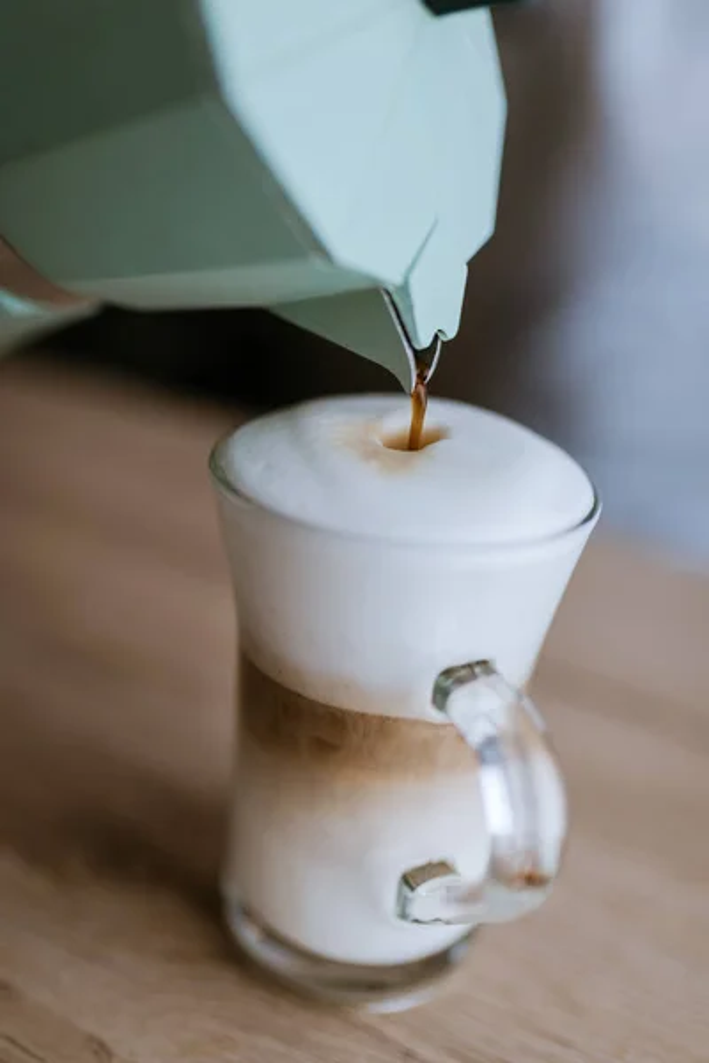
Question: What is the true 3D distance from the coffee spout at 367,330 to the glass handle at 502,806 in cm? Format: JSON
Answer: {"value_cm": 10.4}

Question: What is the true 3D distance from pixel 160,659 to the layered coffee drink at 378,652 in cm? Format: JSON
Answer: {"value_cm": 17.3}

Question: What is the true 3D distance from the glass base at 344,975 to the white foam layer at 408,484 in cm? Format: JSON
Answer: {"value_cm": 11.7}

